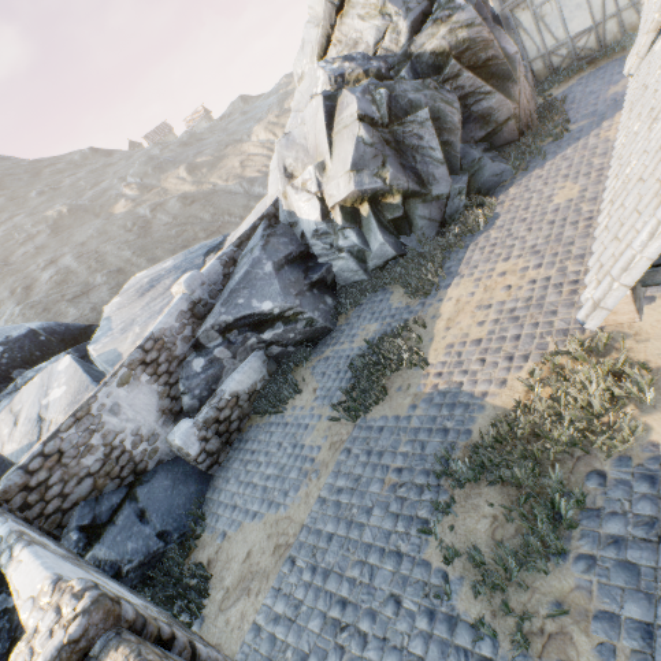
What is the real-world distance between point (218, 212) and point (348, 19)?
36.9 m

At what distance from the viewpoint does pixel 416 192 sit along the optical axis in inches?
467

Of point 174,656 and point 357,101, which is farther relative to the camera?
point 357,101

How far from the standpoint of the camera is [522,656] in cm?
411

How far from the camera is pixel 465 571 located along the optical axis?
197 inches

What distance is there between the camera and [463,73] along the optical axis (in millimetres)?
12362

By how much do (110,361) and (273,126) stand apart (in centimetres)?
5631

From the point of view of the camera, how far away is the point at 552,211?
31.8 ft

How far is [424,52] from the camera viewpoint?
12.7m

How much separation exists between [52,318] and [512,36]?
122ft

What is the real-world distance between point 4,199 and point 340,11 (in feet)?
272

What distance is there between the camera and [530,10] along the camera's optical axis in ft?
50.1

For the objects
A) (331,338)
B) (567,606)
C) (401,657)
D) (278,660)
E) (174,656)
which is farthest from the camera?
(331,338)

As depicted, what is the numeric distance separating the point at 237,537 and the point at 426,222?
8.96 metres

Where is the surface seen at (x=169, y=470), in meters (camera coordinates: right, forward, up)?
(-3.59, 9.78, -3.12)

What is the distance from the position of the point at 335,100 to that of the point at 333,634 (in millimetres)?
12528

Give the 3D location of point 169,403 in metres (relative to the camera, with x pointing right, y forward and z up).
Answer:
(-3.77, 10.30, -1.70)

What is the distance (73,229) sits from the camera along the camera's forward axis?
57666 millimetres

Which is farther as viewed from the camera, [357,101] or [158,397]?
[357,101]

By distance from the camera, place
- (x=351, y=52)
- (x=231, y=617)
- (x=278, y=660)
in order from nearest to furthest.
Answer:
1. (x=278, y=660)
2. (x=231, y=617)
3. (x=351, y=52)

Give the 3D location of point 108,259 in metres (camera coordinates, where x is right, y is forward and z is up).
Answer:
(-21.88, 43.96, 7.03)

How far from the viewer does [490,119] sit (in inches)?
515
